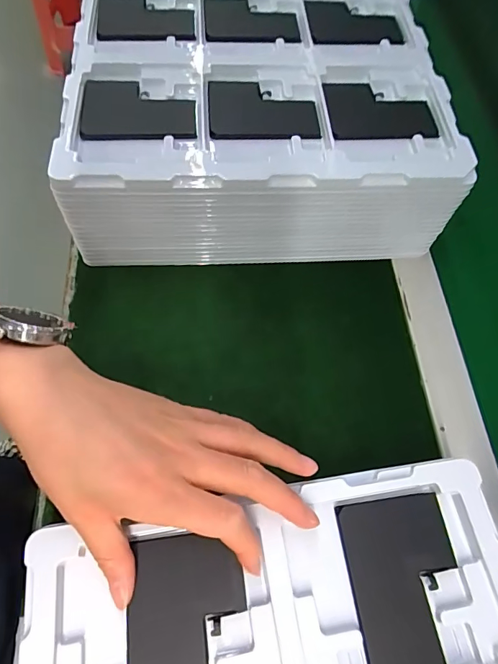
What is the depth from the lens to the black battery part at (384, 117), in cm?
36.1
